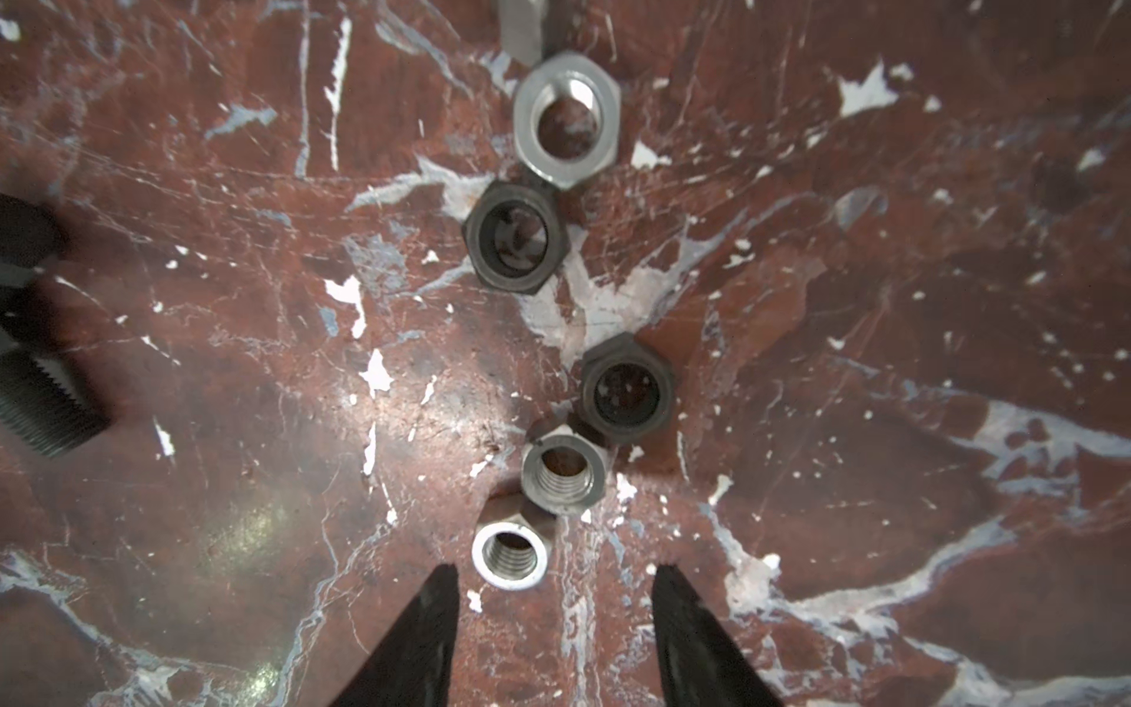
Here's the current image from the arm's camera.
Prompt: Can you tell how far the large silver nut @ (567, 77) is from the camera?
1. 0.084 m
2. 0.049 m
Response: 1.

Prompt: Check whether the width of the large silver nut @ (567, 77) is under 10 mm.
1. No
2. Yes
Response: 1.

